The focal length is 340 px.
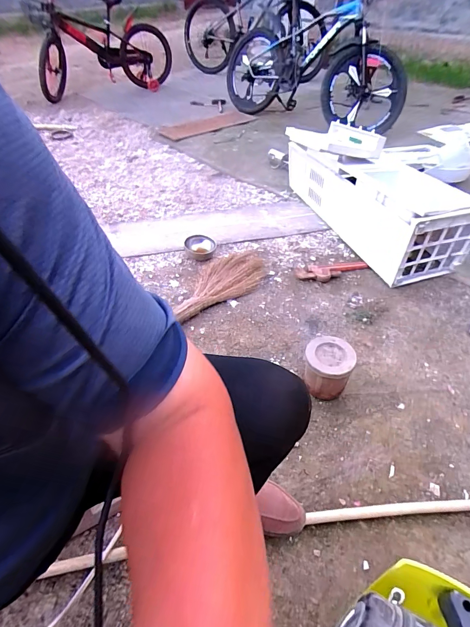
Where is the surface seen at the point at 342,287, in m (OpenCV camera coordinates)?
(0.395, -0.095, 1.254)

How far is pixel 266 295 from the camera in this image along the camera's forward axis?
4.109ft

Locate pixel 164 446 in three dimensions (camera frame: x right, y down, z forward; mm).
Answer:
(-43, 80, 205)

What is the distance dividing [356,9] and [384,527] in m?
2.716

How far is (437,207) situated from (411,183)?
0.685 ft

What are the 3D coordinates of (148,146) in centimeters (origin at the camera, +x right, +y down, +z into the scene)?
(-66.5, -128.2, 261.3)

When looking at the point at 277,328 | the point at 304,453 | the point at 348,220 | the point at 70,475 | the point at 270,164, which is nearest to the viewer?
the point at 70,475

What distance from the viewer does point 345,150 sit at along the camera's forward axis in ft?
4.321

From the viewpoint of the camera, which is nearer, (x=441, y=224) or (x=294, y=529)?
(x=294, y=529)

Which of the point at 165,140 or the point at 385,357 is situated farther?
the point at 165,140

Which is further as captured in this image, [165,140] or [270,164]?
[165,140]

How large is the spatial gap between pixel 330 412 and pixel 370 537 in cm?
28.7

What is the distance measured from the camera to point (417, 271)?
1.230 meters

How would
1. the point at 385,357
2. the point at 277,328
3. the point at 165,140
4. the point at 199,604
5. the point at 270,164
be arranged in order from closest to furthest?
the point at 199,604, the point at 385,357, the point at 277,328, the point at 270,164, the point at 165,140

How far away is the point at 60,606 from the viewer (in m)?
0.630

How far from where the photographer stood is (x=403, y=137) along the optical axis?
2225 millimetres

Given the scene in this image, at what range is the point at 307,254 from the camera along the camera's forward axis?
142.2 centimetres

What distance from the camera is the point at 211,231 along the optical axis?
1571 mm

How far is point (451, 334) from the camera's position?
106.7 centimetres

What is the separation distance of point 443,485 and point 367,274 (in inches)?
29.99

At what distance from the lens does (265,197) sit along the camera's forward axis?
1.791 m

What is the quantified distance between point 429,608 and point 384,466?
473mm

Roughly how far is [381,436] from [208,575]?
80.4cm
